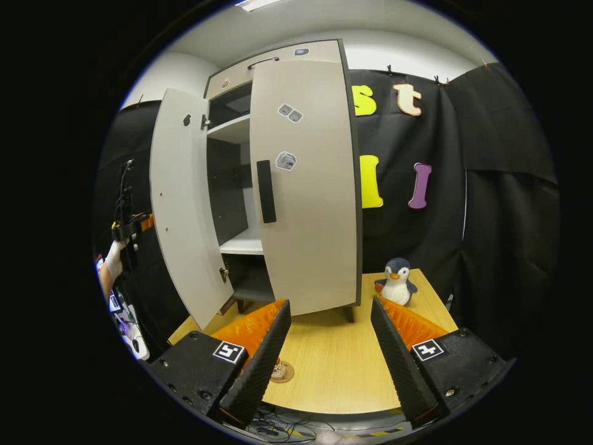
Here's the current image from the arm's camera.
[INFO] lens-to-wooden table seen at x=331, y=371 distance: 37.9 centimetres
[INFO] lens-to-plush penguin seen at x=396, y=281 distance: 57.5 centimetres
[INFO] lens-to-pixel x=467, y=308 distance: 78.5 centimetres
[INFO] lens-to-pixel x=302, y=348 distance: 49.6 centimetres
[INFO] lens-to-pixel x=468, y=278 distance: 83.3 centimetres
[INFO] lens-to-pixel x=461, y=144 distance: 79.4 centimetres
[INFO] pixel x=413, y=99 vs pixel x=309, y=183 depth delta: 31.7 centimetres
